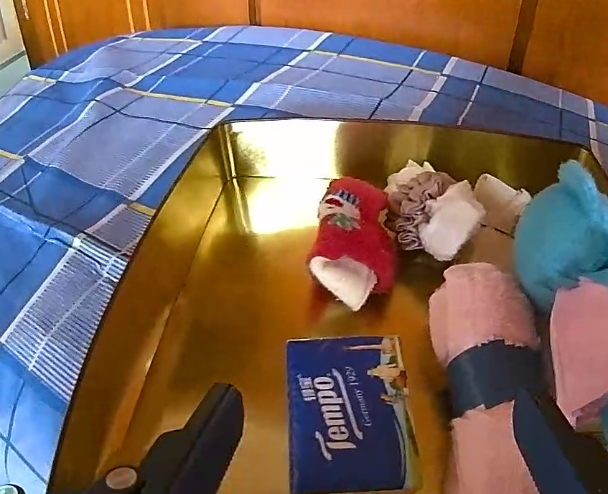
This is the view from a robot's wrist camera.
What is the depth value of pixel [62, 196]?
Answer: ~13.5 inches
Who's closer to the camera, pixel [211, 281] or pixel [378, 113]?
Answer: pixel [211, 281]
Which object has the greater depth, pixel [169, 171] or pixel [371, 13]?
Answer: pixel [371, 13]
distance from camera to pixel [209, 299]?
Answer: ~10.3 inches
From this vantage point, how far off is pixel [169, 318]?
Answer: ~9.9 inches
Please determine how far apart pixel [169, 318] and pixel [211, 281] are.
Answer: ~1.4 inches
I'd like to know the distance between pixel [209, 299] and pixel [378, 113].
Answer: ~9.3 inches
